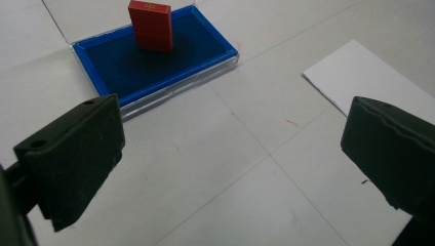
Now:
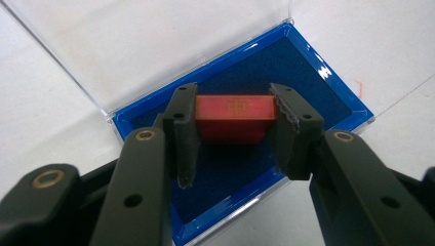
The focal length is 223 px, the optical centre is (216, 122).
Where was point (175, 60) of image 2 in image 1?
[121, 26]
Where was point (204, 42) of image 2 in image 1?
hidden
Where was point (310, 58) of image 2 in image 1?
[205, 24]
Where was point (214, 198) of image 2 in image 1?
[136, 88]
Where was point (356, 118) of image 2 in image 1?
[228, 53]
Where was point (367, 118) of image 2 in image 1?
[235, 54]
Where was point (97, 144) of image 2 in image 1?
[60, 68]
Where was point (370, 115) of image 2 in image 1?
[237, 52]
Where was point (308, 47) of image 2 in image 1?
[204, 18]
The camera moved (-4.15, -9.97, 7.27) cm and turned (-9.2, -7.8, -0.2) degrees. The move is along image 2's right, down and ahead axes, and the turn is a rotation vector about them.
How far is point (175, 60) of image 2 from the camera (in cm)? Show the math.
In image 1: (121, 26)
Lens distortion: small
Corrected for the turn = (121, 26) rotated by (9.2, 7.8, 0.2) degrees = (149, -14)
Disparity in y = -14 − 60 = -74 px
Pixels from centre = -14 − 122 = -136 px
Depth = (focal length × move down − pixels from centre × move ahead) ÷ disparity = (223 × (-9.97) − (-136) × 7.27) ÷ (-74) = (-2223.31 − (-988.72)) ÷ (-74) = -1234.59 ÷ (-74) = 16.7 cm
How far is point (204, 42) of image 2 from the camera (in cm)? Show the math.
In image 1: hidden, so can't triangulate
Estimated depth ≈ 16.7 cm
